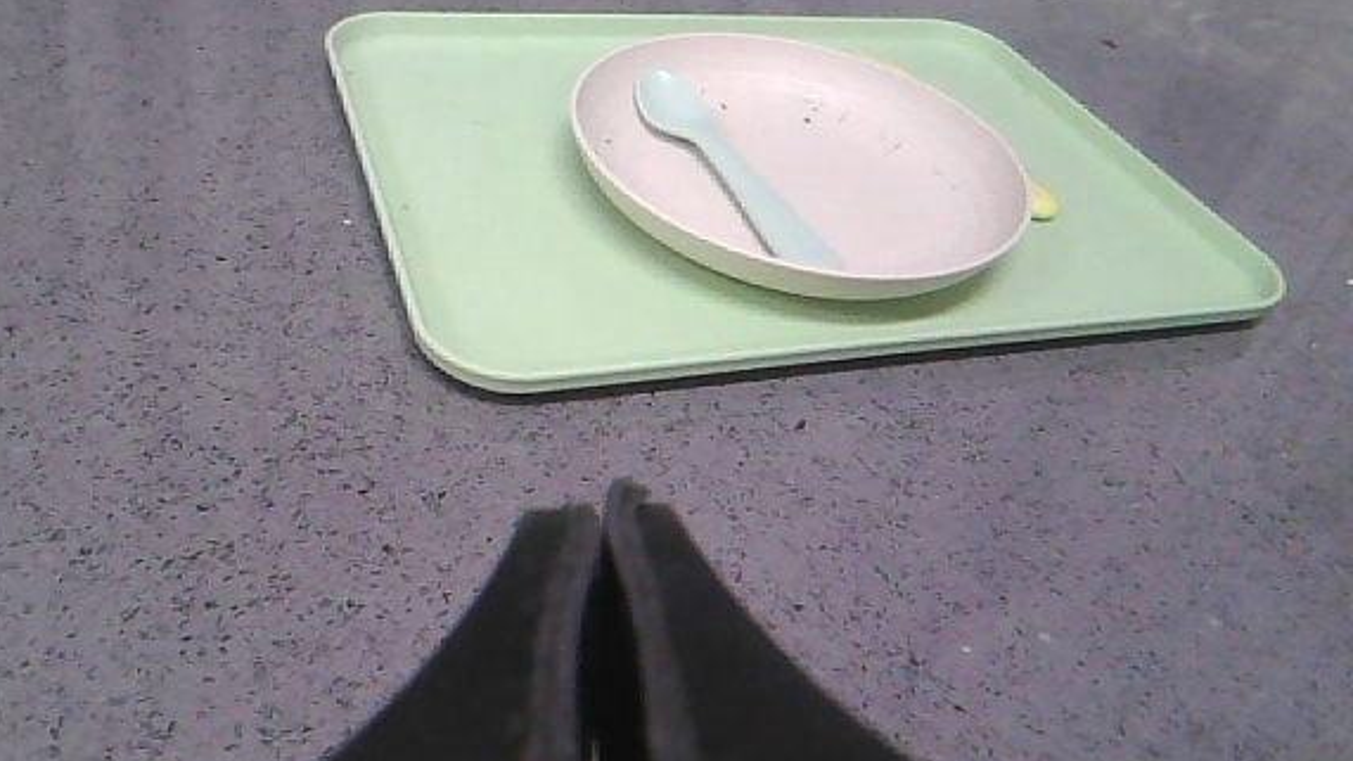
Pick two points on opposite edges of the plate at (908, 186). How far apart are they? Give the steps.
Physical size ≈ 19.1 cm
Edge pixels: (573, 114), (1027, 222)
Size in pixels = sqrt((1027 - 573)^2 + (222 - 114)^2) = 467 px
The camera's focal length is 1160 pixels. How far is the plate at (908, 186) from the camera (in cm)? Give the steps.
Depth = focal length * physical size / size in pixels = 1160 * 19.1 / 467 = 47.4 cm
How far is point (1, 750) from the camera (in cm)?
26.8
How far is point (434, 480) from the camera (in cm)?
35.2
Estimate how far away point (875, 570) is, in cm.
35.1
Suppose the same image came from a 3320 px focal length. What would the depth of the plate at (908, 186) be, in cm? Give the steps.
Depth = focal length * physical size / size in pixels = 3320 * 19.1 / 467 = 135.8 cm
